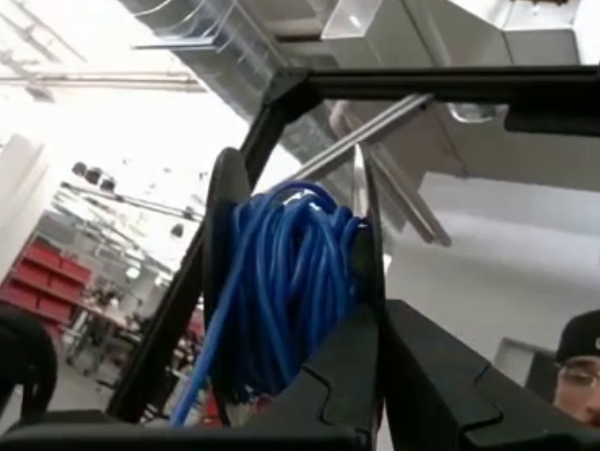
Looking through the camera, the spot at (509,354) is about 11.1 ft away.
The spot at (52,241) sits 16.9 ft from the camera.
Out of the spot at (430,148) and the spot at (78,324), the one further from the camera is the spot at (78,324).
The camera sees the spot at (101,368) at a depth of 16.7 ft.
